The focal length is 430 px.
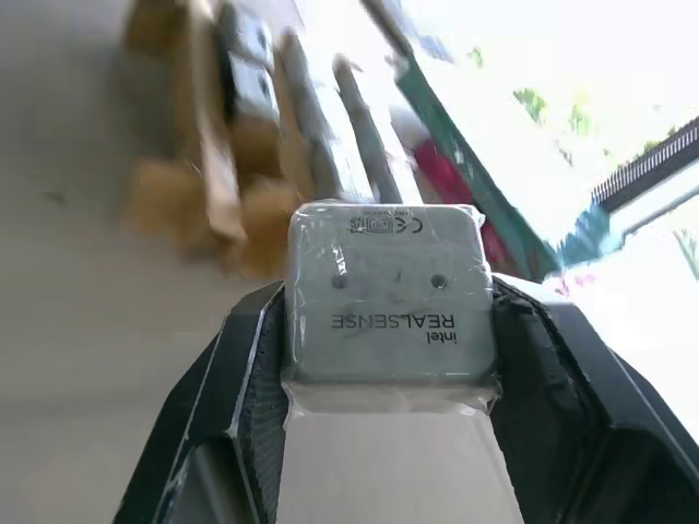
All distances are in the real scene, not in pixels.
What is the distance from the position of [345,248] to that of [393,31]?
20.28 inches

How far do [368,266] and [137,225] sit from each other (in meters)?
0.130

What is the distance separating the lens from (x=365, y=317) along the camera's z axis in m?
0.085

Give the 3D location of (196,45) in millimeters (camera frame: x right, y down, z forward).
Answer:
(-78, -115, 225)

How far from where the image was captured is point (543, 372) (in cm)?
6.7

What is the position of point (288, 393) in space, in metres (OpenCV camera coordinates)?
(-0.011, 0.026, 0.086)

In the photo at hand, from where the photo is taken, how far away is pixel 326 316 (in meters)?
0.086

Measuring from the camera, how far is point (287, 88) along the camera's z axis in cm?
25.7

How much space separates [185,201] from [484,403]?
5.34 inches

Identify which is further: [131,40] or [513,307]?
[131,40]

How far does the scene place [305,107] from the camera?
0.243 meters

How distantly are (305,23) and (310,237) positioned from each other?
1.212 feet

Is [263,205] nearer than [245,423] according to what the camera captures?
No

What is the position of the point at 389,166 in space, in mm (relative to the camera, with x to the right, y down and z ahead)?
(26, -58, 257)

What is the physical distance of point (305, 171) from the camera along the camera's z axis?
22.2cm

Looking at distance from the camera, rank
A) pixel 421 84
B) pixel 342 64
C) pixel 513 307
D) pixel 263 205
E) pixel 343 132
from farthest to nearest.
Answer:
pixel 421 84 → pixel 342 64 → pixel 343 132 → pixel 263 205 → pixel 513 307

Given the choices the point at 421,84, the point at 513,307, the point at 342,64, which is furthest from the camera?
the point at 421,84

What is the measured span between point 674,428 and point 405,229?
58 mm

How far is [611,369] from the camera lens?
0.062m

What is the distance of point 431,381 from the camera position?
0.261ft

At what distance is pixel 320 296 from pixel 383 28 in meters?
0.508

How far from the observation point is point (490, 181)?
34.1 cm
